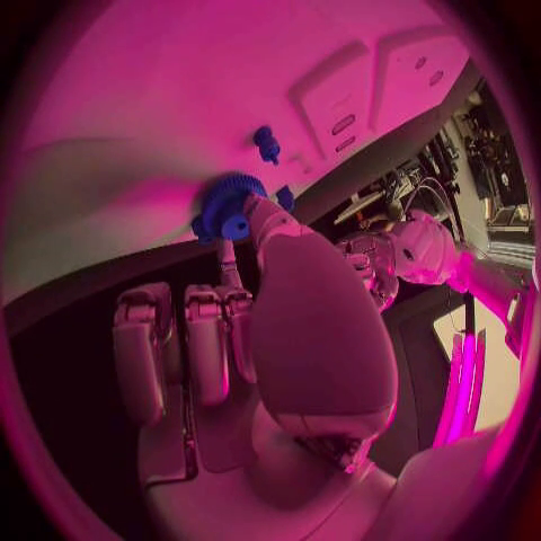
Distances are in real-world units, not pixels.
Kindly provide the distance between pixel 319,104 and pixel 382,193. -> The distance is about 1540 millimetres.
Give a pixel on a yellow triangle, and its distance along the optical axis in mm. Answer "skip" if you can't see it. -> skip
